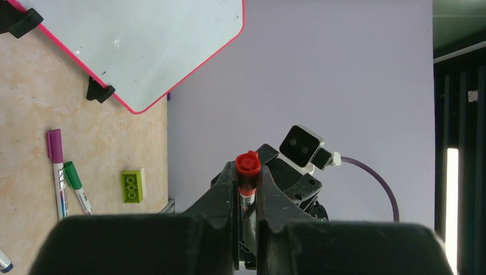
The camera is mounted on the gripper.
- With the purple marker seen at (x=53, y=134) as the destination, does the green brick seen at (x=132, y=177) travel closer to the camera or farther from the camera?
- closer
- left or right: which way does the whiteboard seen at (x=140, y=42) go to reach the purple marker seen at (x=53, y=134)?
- left
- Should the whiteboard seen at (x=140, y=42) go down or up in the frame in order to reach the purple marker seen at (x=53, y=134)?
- down
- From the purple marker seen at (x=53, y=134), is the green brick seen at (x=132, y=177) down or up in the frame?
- down
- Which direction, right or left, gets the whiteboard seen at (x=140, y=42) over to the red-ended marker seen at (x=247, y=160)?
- right
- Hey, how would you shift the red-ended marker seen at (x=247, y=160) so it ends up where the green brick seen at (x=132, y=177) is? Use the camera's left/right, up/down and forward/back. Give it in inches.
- left 8.9 inches, down 2.6 inches, forward 14.1 inches
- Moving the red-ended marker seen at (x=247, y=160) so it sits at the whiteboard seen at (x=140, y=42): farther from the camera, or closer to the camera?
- farther
